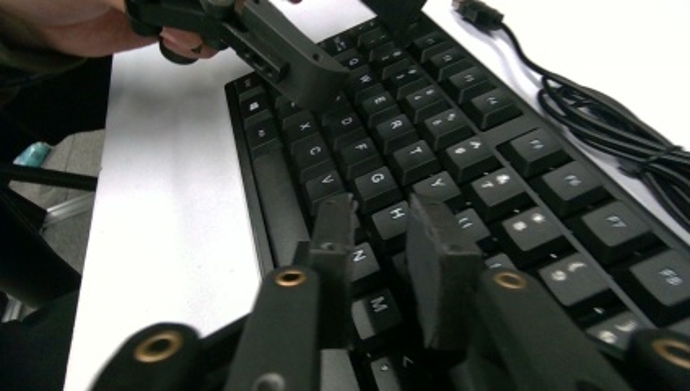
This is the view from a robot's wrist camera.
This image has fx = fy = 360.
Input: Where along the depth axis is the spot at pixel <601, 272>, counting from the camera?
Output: The spot at pixel <601, 272> sits about 10.4 cm away.
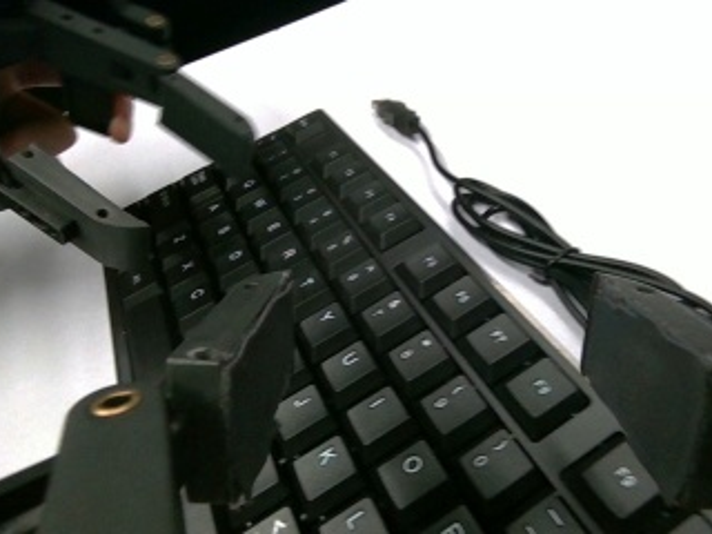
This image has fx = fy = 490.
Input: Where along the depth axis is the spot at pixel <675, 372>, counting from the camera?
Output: The spot at pixel <675, 372> sits about 6.7 cm away.
